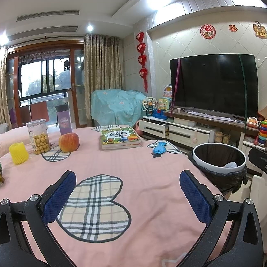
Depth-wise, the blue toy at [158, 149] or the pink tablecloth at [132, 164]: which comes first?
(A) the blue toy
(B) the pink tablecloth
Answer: B
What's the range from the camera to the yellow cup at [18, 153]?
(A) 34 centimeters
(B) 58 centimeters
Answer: A
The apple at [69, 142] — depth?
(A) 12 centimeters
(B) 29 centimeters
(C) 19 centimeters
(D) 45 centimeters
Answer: D
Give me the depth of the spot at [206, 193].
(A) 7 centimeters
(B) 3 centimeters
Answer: A
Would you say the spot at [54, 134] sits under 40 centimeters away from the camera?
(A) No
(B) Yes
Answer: A
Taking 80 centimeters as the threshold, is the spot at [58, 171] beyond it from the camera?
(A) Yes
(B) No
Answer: B
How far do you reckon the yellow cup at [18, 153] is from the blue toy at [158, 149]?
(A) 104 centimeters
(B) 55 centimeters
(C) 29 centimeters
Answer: B
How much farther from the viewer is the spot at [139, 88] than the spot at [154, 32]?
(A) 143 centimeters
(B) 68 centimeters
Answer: B
